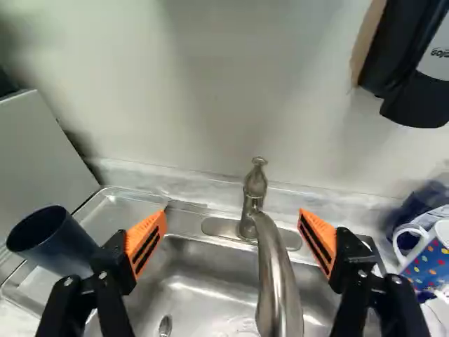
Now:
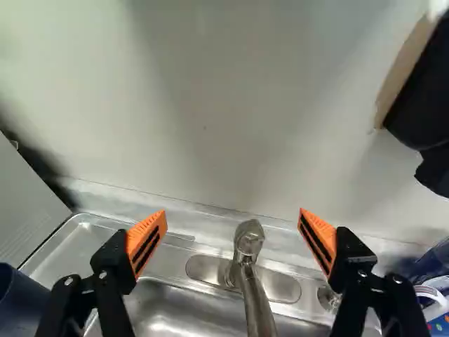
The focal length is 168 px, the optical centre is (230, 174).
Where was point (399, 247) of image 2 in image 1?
[386, 200]
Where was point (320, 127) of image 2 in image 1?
[309, 90]
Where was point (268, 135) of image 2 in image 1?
[268, 101]
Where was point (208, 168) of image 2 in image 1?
[219, 137]
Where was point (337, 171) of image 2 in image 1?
[325, 130]
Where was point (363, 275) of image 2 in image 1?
on the gripper
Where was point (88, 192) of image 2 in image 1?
[116, 167]
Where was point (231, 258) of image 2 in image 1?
[239, 218]
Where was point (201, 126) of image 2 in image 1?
[214, 97]
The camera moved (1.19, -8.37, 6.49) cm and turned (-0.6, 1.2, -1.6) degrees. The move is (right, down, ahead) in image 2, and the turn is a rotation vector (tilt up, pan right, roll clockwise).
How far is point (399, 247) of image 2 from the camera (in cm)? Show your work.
Match in image 1: (386, 200)
Lens distortion: too large to triangulate
Estimated depth ~ 35.0 cm
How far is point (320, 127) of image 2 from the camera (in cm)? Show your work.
Match in image 1: (309, 90)
Lens distortion: small
With the camera's turn undone = (309, 90) rotated by (0.6, -1.2, 1.6) degrees = (307, 91)
Parallax in y = 91 - 127 = -36 px
Pixels from centre = 91 - 174 = -83 px
Depth = (focal length * move down - pixels from centre * move ahead) / parallax = (168 * (-8.37) - (-83) * 6.49) / (-36) = (-1406.16 - (-538.67)) / (-36) = -867.49 / (-36) = 24.1 cm
